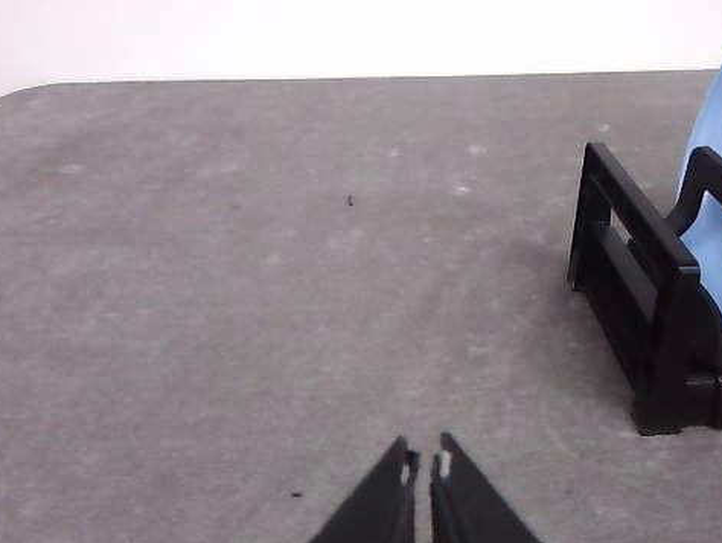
[request] How far back from the lens is pixel <696, 148>?
[reply] It's about 32.4 centimeters away.
[request] camera to pixel <547, 354> distance pls
[reply] Somewhere near 32.0 centimeters.
[request] Which is nearest the camera out of pixel <539, 292> and pixel <332, 87>?
[reply] pixel <539, 292>
[request] Report the depth value at pixel <434, 168>.
[reply] Estimated at 51.2 centimeters.
[request] In three-dimensional space, how far apart are pixel <431, 285> and pixel <547, 354>?
[reply] Approximately 8.2 centimeters.
[request] For this photo, is pixel <431, 496> or pixel <431, 285> closer to the camera?
[reply] That would be pixel <431, 496>.
